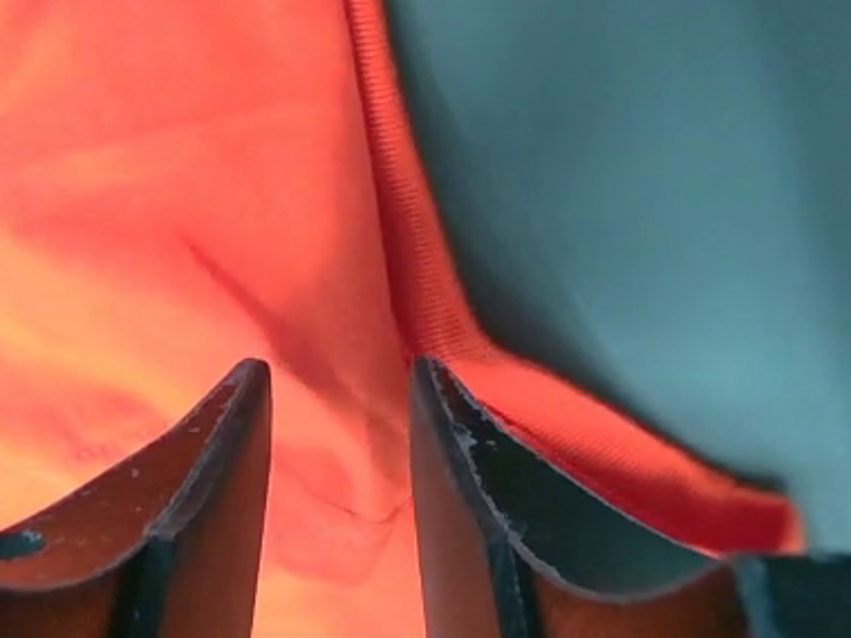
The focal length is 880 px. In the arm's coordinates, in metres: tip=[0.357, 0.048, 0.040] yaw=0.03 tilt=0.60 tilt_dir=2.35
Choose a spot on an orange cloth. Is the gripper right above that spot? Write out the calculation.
Orange cloth: at (25, 124)
Going straight down, the gripper lands at: (374, 331)
Offset right in the picture ≈ -0.071 m
Offset up in the picture ≈ 0.031 m
Picture right, in the arm's axes = (cos(yaw), sin(yaw)) = (cos(0.03), sin(0.03)) = (1.000, 0.030)
Picture up, in the arm's axes = (-sin(yaw), cos(yaw)) = (-0.030, 1.000)
Move = offset right · picture right + offset up · picture up = -0.071 · (1.000, 0.030) + 0.031 · (-0.030, 1.000) = (-0.072, 0.029) m
New position = tip + move = (0.357, 0.048) + (-0.072, 0.029) = (0.285, 0.077) m
Length of the move = √((-0.072)² + 0.029²) = 0.078 m
Lined up (within 0.02 m)? 0.078 ≥ 0.02, so no
